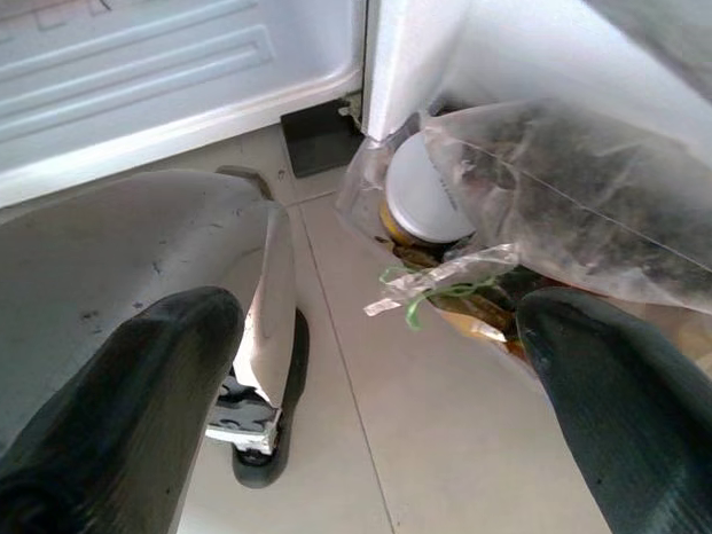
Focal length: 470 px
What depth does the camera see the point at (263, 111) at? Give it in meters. 0.428 meters
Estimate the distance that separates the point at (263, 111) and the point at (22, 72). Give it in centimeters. 21.3 centimeters
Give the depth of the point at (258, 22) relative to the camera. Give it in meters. 0.399 meters
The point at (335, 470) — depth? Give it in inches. 20.2 inches
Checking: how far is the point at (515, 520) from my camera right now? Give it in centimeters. 50.0 centimeters
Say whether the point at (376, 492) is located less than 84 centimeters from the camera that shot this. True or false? true
